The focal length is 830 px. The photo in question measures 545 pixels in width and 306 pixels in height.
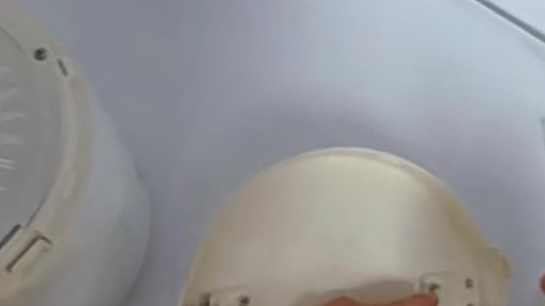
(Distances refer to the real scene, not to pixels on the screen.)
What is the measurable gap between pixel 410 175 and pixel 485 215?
0.342ft

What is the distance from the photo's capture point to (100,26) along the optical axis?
69.0 cm

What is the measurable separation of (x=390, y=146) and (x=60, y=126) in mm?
289

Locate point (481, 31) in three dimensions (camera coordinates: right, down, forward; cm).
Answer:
(16.8, -9.8, 66.3)

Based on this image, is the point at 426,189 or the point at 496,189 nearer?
the point at 426,189

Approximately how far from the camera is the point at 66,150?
43.9 cm

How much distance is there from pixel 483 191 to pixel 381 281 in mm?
128

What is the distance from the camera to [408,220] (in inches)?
21.84

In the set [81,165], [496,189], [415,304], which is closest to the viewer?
[81,165]

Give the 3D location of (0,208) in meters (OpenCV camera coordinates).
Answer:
(-0.140, 0.029, 0.431)

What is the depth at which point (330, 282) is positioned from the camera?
551 millimetres

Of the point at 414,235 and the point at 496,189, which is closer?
the point at 414,235

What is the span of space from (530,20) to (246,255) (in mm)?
314

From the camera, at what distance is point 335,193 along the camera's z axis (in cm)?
55.0

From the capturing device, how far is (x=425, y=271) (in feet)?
1.826

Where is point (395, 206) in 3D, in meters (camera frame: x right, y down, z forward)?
(0.083, 0.036, 0.553)

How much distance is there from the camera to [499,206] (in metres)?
0.623

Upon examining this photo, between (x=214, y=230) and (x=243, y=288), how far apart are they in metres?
0.043

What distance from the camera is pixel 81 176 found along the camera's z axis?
450 millimetres

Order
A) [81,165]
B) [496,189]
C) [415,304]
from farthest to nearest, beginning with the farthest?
[496,189] → [415,304] → [81,165]

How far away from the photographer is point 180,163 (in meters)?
0.651

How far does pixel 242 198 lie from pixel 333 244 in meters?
0.070

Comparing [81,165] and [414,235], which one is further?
[414,235]
